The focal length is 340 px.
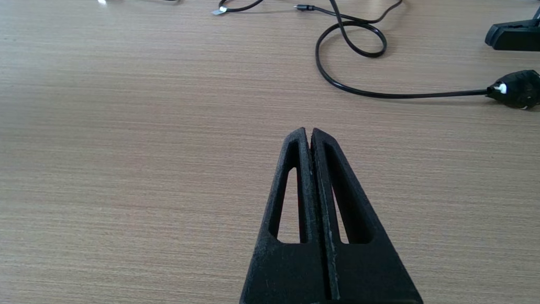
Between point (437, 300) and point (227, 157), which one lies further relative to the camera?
point (227, 157)

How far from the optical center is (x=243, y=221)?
0.721ft

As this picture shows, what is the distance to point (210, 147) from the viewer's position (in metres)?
0.268

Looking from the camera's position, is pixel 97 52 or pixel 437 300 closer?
pixel 437 300

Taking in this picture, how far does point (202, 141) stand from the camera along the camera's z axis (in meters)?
0.272

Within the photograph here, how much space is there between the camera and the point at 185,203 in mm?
231

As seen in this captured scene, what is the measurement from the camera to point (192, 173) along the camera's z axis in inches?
9.81

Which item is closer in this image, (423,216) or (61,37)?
(423,216)

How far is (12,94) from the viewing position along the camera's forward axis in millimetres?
322

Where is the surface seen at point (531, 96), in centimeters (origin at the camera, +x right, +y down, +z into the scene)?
(21.9, -4.7, 27.1)

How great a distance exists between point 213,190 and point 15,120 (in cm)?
20.0

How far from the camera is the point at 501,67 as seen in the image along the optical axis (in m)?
0.325

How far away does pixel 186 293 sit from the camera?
19.0 centimetres

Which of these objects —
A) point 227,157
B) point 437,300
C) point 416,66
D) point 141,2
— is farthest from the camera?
point 141,2

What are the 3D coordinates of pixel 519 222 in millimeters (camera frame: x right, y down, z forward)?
(163, 46, 213)

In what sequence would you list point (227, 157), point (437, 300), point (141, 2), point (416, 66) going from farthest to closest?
1. point (141, 2)
2. point (416, 66)
3. point (227, 157)
4. point (437, 300)

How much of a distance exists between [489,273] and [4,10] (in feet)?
1.883

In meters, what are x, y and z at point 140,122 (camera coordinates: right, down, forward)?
(-0.110, -0.025, 0.291)

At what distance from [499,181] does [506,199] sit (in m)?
0.016

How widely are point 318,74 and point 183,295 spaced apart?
22.8 cm

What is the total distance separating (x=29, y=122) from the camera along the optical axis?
0.971 ft

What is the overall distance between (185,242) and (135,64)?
216 mm

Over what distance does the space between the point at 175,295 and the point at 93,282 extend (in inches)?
1.96
